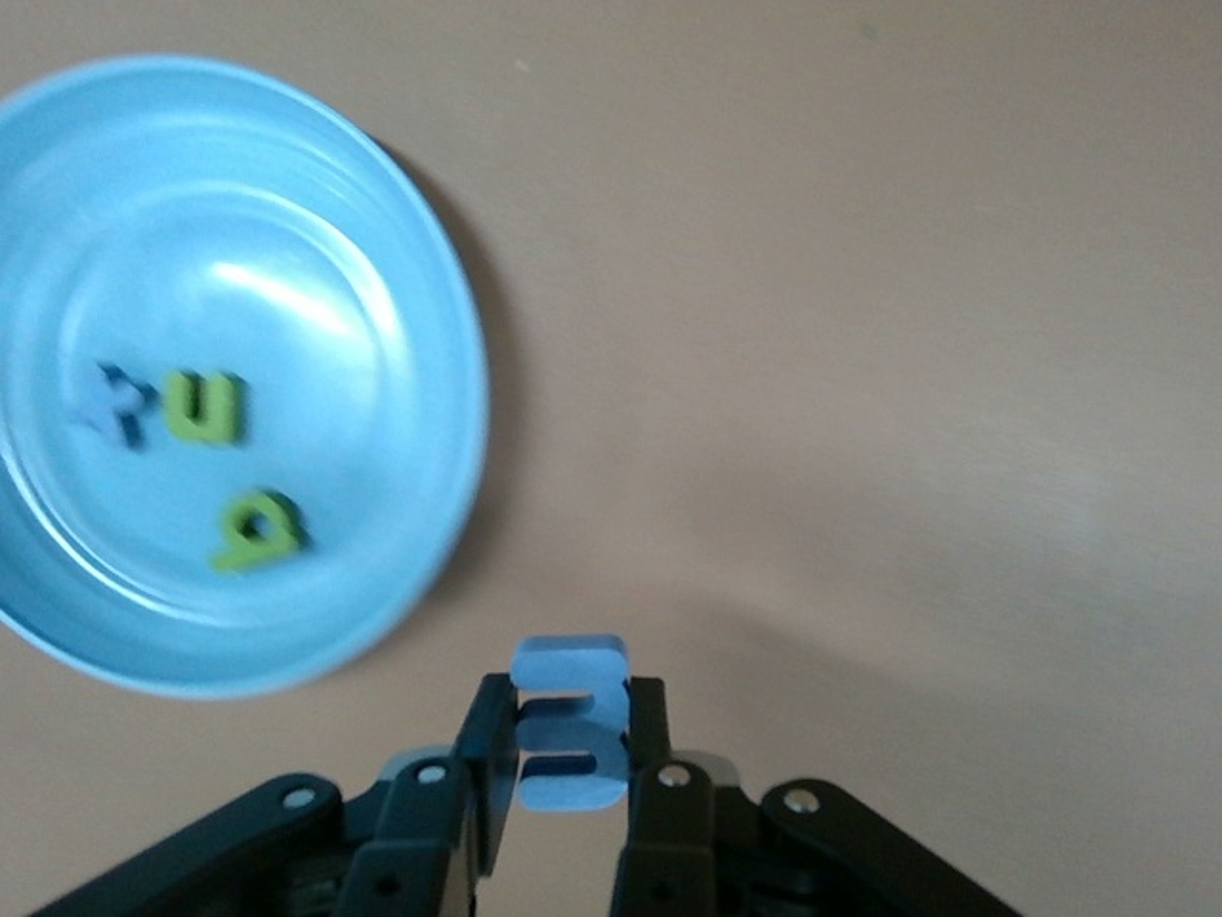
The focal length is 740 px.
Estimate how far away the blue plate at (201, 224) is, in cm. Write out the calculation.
Real span ≈ 19.3 cm
Opposite edges: (243, 69), (243, 694)
Span in the image = 694 − 69 = 625 px
Depth = focal length × real span / span in the image = 740 × 19.3 / 625 = 22.9 cm
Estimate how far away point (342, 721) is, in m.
0.265
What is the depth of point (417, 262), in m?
0.232
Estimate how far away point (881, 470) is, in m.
0.243
